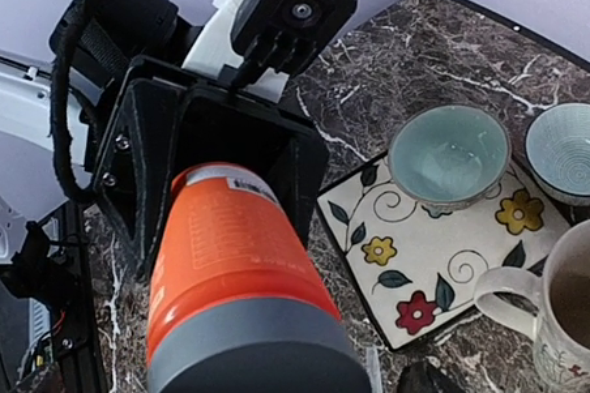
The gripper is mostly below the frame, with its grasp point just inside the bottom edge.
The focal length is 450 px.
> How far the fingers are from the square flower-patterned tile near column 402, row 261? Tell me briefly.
About 0.354 m straight-line.
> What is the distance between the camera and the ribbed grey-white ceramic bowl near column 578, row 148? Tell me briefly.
Approximately 0.353 m.
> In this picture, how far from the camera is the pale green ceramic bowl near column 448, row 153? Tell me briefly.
Looks like 0.414 m.
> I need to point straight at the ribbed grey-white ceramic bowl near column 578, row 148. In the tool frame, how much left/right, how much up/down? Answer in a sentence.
It's 0.342 m right and 0.051 m down in the gripper's frame.
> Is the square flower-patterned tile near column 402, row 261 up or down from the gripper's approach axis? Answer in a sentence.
To aim directly at the square flower-patterned tile near column 402, row 261, the end effector must shift, in its own frame, down.
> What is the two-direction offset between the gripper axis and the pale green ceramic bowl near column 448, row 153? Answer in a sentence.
The sideways and vertical offset from the gripper's axis to the pale green ceramic bowl near column 448, row 153 is 0.214 m right and 0.081 m down.
